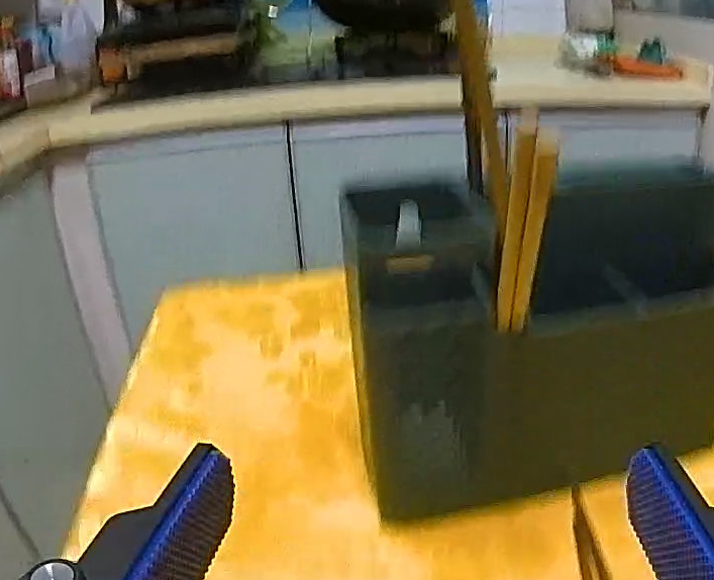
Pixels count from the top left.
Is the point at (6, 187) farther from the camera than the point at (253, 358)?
Yes.
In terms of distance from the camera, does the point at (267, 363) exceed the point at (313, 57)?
No.
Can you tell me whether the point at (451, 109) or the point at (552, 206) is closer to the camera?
The point at (552, 206).
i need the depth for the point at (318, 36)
145.1 cm.
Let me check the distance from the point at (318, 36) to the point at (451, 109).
62.0 cm.
